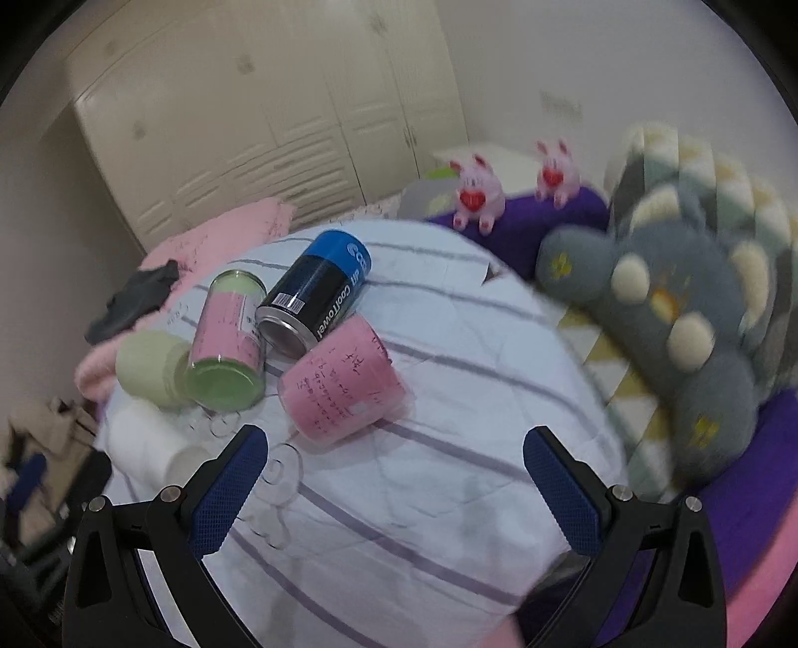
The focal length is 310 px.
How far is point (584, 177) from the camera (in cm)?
89.1
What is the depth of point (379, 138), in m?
1.567
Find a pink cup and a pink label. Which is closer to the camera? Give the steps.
Pink cup: at (344, 383), depth ≈ 15.9 cm
Pink label: at (228, 334), depth ≈ 21.4 cm
Depths: 15.9 < 21.4
Answer: pink cup
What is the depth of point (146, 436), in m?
0.160
